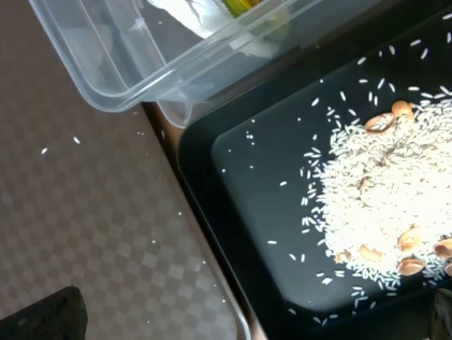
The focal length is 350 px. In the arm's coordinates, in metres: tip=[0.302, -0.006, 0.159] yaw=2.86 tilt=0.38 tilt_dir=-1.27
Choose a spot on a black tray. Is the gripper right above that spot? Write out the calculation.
Black tray: at (249, 211)
Going straight down, the gripper lands at: (301, 215)
Gap right in the picture ~ -0.040 m
Gap up in the picture ~ 0.001 m
Picture right, in the arm's axes = (cos(yaw), sin(yaw)) = (cos(2.86), sin(2.86)) = (-0.961, 0.278)
Picture up, in the arm's axes = (-sin(yaw), cos(yaw)) = (-0.278, -0.961)
Move = gap right * picture right + gap up * picture up = -0.040 * (-0.961, 0.278) + 0.001 * (-0.278, -0.961) = (0.038, -0.012) m
Goal = tip + move = (0.302, -0.006) + (0.038, -0.012) = (0.340, -0.018) m
Distance to move = sqrt(0.038**2 + (-0.012)**2) = 0.040 m
Lined up (within 0.02 m)? 0.040 >= 0.02, so no
